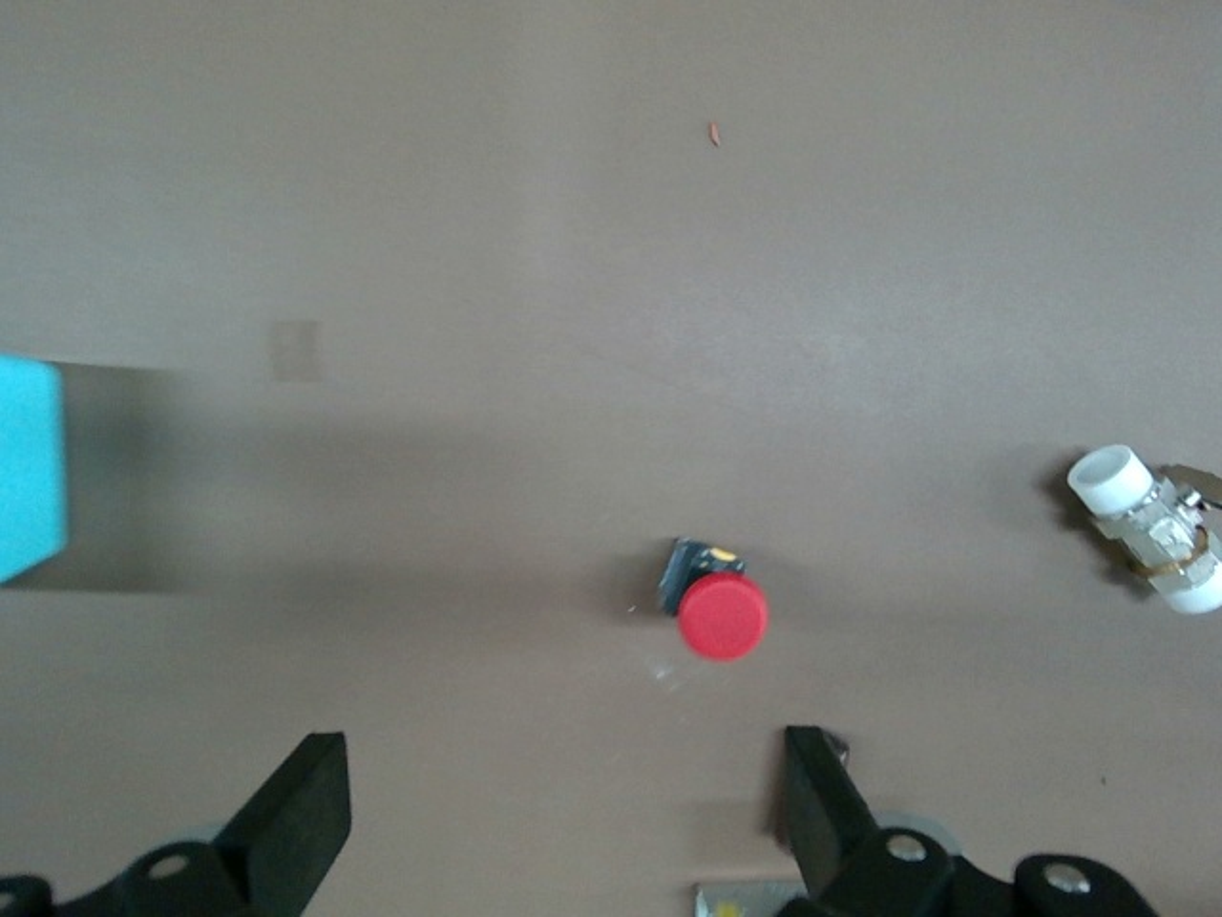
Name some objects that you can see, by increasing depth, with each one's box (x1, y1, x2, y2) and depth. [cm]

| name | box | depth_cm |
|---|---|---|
| red push button | [678, 573, 768, 661] | 31.3 |
| light blue block | [0, 355, 67, 583] | 33.1 |
| white plastic valve | [1067, 445, 1222, 615] | 36.5 |

